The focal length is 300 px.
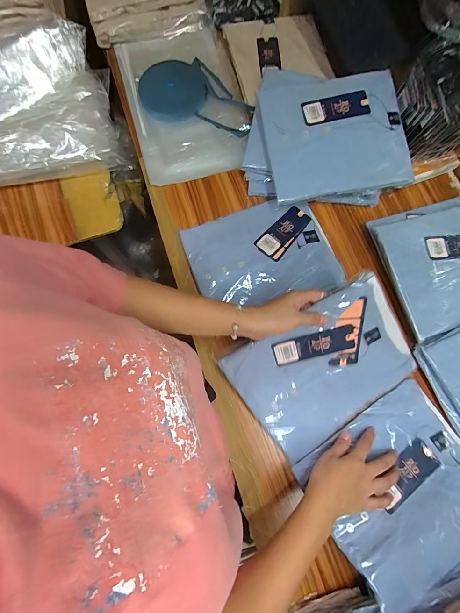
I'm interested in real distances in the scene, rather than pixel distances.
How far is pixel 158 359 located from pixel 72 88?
0.61 metres

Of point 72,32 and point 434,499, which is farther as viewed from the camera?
point 72,32

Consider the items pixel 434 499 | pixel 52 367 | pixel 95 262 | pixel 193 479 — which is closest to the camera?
pixel 52 367

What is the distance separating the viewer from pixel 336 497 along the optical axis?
38.5cm

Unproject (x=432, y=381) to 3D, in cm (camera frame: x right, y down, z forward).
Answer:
(33.0, 12.3, 48.4)

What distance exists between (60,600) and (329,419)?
42.2cm

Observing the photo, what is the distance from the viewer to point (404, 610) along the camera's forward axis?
1.202 feet

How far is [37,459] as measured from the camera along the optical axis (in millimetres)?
156

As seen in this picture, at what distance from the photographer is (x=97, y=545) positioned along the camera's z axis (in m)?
0.16

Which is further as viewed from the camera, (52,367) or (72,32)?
(72,32)

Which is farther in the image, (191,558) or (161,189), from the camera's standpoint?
(161,189)

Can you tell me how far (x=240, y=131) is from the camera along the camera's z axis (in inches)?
23.41

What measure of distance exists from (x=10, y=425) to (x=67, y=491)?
5.0 centimetres

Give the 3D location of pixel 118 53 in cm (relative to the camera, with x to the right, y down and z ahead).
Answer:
(-25.3, -57.4, 67.4)

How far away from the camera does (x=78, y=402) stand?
0.18 metres

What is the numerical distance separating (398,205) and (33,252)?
24.95 inches

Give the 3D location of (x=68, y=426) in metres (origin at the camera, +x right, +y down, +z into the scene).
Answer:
(-0.092, 0.069, 0.170)

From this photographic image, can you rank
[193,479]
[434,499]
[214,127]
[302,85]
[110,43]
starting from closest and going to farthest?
[193,479] → [434,499] → [302,85] → [214,127] → [110,43]

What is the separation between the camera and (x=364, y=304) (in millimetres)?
407

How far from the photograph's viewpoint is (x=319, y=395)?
1.564 ft

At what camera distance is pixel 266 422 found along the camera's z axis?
473 mm

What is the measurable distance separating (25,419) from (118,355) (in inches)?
2.70

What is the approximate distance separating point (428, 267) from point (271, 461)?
422 millimetres
